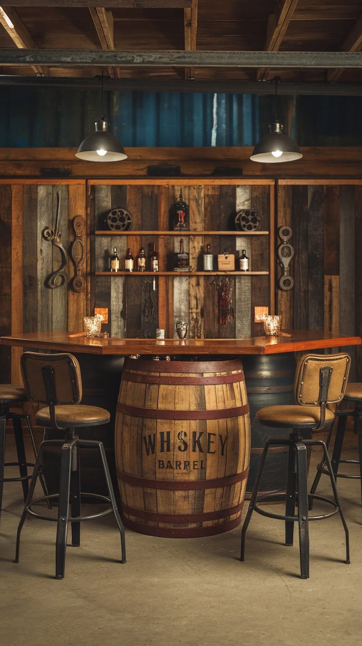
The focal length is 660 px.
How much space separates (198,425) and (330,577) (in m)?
0.99

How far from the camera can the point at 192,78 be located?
627 cm

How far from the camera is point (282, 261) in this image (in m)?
6.62

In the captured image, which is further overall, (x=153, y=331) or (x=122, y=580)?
(x=153, y=331)

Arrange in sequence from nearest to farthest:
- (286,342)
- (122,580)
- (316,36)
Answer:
(122,580), (286,342), (316,36)

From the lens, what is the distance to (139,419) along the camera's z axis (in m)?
3.59

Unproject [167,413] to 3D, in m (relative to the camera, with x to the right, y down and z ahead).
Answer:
(-0.07, 0.49, 3.54)

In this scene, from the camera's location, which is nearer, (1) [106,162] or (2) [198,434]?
(2) [198,434]

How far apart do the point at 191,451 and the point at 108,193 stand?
3786 millimetres

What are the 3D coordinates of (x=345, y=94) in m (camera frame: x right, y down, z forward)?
(1.57, -2.18, 6.30)

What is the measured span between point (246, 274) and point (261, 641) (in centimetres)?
438

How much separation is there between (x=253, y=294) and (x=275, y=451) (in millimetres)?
2703

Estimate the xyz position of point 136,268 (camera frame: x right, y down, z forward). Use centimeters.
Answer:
(-45, -55, 668)

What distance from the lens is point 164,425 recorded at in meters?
3.54

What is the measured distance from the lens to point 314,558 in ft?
11.4

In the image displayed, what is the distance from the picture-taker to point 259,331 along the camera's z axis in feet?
21.9

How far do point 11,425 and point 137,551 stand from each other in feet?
11.4

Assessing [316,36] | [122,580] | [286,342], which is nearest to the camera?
[122,580]

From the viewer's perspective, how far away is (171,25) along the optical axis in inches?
211

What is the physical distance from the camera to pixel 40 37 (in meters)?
5.62

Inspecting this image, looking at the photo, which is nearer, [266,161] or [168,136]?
[266,161]

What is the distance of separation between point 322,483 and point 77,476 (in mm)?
2102

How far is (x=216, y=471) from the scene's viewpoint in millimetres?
3609
